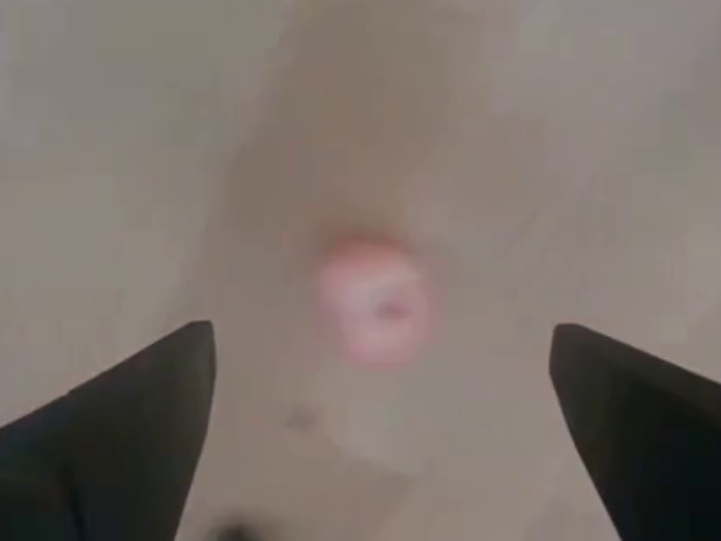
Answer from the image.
Question: The spot at (542, 404) or the spot at (635, 459), farther from camera?
Answer: spot at (542, 404)

Question: Length of the straight line joining the spot at (420, 87) and the spot at (323, 418) (inches)?
Answer: 4.0

Question: I'd like the distance from the camera to the spot at (205, 9). [inches]
Answer: 5.1

Question: When you look at this photo, can you tell me which of the two, the spot at (323, 418) or the spot at (480, 106), is positioned farther away from the camera that took it?
Answer: spot at (323, 418)

Question: In this image, is the spot at (244, 30) over 3 inches away from the camera? Answer yes or no.
Answer: yes

Question: Between the spot at (542, 404) and the spot at (244, 30), how far is it (inches)?
Answer: 5.3

Question: camera to the spot at (420, 87) distance pls
[inches]
Answer: 5.5

Question: What distance separates the spot at (635, 459) from the spot at (480, 106) (inches)?
Answer: 3.5

